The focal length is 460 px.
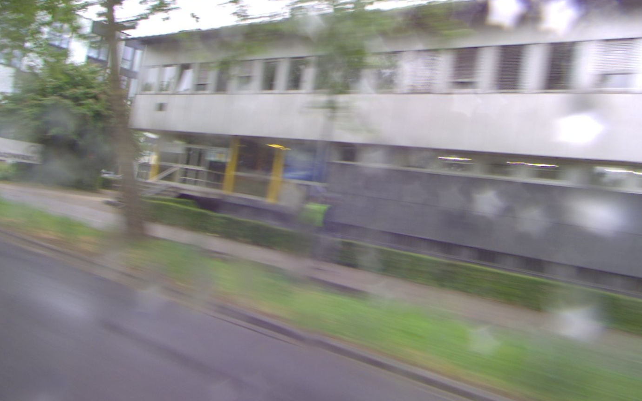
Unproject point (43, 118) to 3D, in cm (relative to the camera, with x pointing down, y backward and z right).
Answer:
(-464, -2807, -1633)

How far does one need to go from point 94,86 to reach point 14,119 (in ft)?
16.5

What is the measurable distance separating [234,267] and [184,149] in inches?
703

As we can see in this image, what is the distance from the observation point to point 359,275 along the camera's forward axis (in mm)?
10445

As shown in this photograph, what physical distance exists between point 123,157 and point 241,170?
1532 centimetres

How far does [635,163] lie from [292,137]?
12.3m

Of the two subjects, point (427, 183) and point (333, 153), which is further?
point (333, 153)

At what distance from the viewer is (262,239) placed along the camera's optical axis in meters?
13.7

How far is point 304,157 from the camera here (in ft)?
66.0

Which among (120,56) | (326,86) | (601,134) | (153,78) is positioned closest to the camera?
(326,86)

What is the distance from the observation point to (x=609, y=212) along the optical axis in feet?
42.4

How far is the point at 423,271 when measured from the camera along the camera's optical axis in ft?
35.7

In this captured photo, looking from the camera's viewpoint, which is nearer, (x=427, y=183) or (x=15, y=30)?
(x=427, y=183)

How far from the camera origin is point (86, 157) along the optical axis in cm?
3101

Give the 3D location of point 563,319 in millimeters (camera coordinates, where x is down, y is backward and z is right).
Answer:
(2217, -8687, 4715)

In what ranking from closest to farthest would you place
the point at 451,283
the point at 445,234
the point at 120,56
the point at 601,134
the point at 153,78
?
the point at 120,56, the point at 451,283, the point at 601,134, the point at 445,234, the point at 153,78

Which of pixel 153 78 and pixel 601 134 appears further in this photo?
pixel 153 78

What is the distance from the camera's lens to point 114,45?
8352 millimetres

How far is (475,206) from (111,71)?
11498 millimetres

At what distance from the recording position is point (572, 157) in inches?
520

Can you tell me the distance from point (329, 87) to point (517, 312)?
18.1ft

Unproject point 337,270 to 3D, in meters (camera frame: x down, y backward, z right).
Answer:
(1.58, -10.77, 0.40)

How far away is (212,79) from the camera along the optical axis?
2288 centimetres
